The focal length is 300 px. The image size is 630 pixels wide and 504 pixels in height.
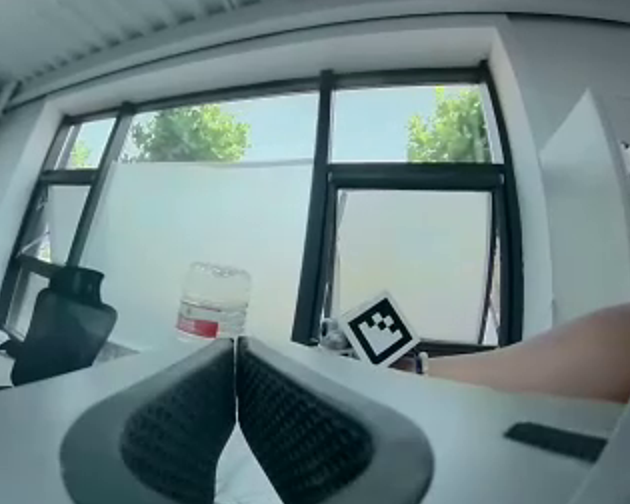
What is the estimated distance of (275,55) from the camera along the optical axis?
167.9cm

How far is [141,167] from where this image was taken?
2055mm

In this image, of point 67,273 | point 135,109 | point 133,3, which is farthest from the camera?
point 135,109

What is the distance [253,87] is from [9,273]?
3016 millimetres

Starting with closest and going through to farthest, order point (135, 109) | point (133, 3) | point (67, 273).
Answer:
point (67, 273)
point (133, 3)
point (135, 109)

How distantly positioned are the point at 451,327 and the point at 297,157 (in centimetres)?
132.4

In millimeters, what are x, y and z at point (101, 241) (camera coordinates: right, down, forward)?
(-1663, -30, 2004)

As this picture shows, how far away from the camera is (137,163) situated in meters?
2.07

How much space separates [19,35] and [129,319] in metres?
2.87

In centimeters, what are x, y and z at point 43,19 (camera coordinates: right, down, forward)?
(-218.7, -190.5, 136.5)

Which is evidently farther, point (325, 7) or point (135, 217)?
point (135, 217)

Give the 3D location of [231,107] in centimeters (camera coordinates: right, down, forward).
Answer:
(-60.3, -109.1, 203.6)

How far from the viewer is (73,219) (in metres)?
2.20

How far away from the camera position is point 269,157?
1898 millimetres

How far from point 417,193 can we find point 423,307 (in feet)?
2.04

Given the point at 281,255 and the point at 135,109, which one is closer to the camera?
the point at 281,255

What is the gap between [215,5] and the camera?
1559mm

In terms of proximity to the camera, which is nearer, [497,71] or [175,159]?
[497,71]

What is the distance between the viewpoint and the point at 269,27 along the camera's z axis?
1.57 metres

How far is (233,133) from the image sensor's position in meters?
1.99

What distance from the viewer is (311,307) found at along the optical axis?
152.1 centimetres

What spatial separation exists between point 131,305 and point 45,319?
2.171ft

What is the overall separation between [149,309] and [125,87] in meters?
1.86
